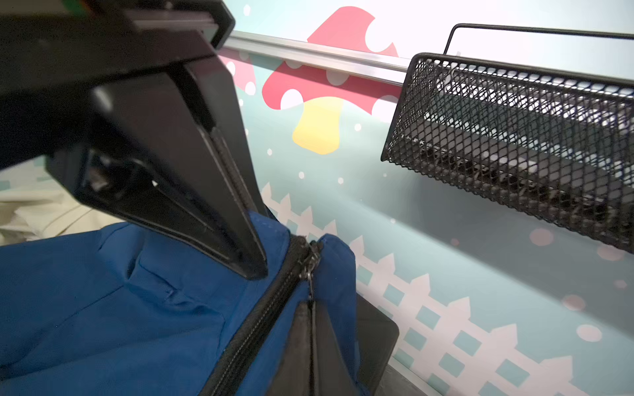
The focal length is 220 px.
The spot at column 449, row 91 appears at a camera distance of 6.4 inches.
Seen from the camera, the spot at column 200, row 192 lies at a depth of 2.8 inches.
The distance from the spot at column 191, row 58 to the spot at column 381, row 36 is 14.3 inches.
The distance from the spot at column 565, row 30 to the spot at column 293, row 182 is 16.3 inches.
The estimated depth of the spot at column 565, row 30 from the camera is 8.8 inches.
